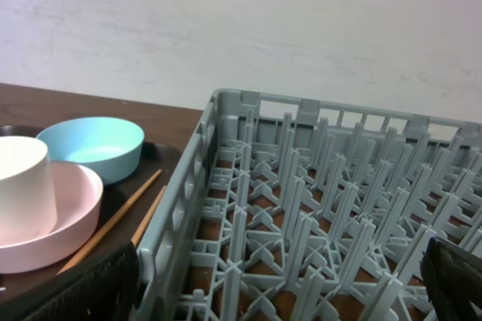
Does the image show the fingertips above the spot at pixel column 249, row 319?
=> Yes.
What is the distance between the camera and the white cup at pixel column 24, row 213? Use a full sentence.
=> The picture puts the white cup at pixel column 24, row 213 at a depth of 236 millimeters.
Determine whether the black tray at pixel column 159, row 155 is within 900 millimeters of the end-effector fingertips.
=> Yes.
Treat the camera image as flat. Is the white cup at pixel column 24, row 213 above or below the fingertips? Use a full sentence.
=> The white cup at pixel column 24, row 213 appears above the fingertips in the camera image.
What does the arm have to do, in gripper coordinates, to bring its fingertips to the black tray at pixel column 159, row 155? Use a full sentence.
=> Using the gripper's own axes, the move from the fingertips to the black tray at pixel column 159, row 155 is 173 millimeters left, 101 millimeters down and 318 millimeters forward.
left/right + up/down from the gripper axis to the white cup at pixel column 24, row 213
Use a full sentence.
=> The in-plane displacement from the gripper axis to the white cup at pixel column 24, row 213 amounts to 207 millimeters left and 67 millimeters down.
